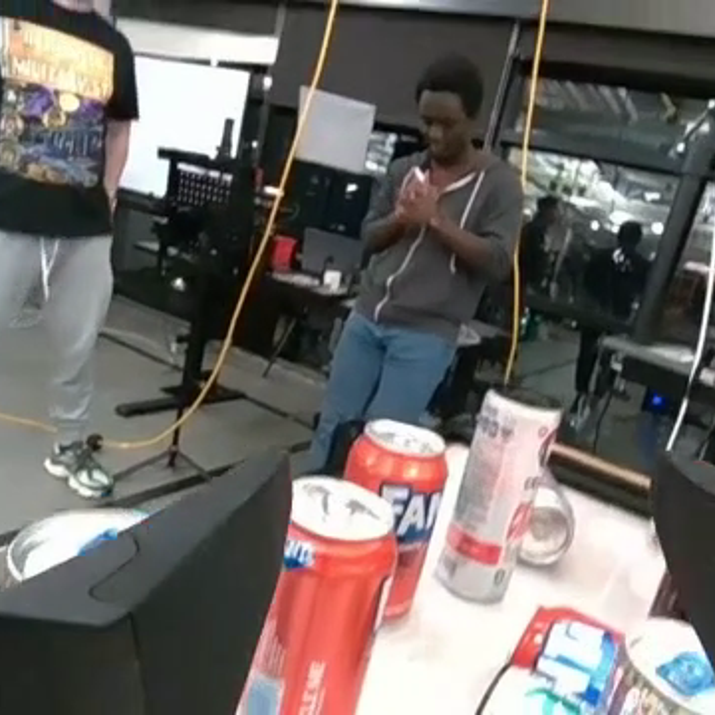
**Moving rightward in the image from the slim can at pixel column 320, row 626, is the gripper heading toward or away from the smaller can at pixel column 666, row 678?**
toward

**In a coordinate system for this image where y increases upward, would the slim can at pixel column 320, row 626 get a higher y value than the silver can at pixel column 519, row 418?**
no

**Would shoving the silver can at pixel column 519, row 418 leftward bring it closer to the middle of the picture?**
yes

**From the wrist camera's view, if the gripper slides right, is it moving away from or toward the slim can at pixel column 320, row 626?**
away from

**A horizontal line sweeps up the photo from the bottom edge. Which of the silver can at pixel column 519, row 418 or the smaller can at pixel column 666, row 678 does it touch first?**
the smaller can

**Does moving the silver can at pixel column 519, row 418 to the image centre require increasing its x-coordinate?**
no

